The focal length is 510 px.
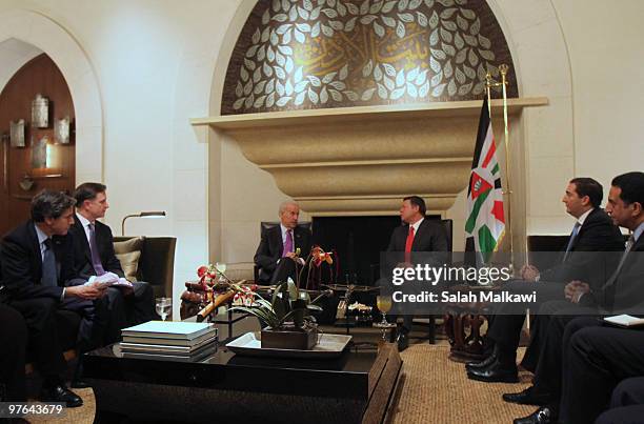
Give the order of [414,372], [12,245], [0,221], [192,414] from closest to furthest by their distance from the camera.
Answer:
[192,414], [12,245], [414,372], [0,221]

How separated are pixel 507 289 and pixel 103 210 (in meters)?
2.47

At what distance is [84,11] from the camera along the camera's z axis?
16.0 ft

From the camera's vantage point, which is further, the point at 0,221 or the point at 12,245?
the point at 0,221

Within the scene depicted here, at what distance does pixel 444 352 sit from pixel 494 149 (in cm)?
150

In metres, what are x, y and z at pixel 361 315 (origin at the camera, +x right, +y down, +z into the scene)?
(0.22, 0.57, 2.80)

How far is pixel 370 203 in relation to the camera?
15.5ft

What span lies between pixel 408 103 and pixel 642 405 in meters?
3.35

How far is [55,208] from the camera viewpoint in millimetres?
2408

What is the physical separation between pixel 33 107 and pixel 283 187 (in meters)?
2.84

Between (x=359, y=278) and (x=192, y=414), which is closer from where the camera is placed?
(x=192, y=414)

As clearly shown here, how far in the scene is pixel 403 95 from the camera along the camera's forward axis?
4.52 m

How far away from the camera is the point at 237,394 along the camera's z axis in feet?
5.64

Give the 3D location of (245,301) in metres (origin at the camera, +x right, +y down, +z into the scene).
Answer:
(-0.31, 0.37, 2.09)

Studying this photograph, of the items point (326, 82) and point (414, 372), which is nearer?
point (414, 372)

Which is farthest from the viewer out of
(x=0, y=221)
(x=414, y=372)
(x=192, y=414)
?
(x=0, y=221)

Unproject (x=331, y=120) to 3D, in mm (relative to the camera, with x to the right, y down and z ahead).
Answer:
(85, -775, 4328)

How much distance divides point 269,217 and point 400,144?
1.43m

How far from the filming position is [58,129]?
526cm

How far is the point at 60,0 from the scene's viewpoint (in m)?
4.93

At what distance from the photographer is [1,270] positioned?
93.7 inches

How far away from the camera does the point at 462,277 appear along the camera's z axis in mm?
3828

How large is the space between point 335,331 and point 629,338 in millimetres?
1236
